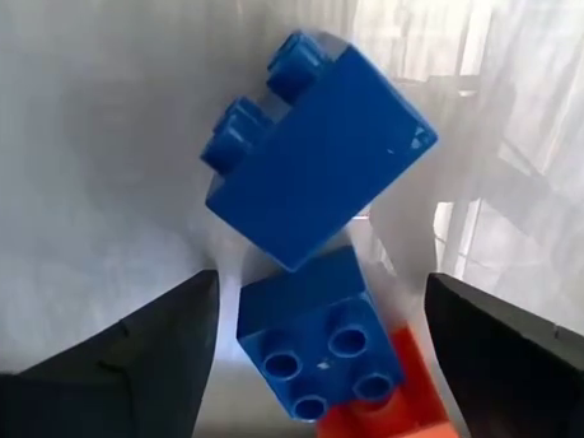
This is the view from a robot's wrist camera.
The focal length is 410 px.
Exchanging the blue block near (313, 338) with the orange block near (403, 424), does the orange block near (403, 424) travel toward the image's left or right side?
Left.

As a shutter curtain closes across the frame starting from the left, which is hidden last, the blue block near (313, 338) or the orange block near (403, 424)?
The orange block.

If objects in the photo were listed from top to bottom, which of the blue block near (313, 338) or the orange block near (403, 424) would come earlier?
The blue block.

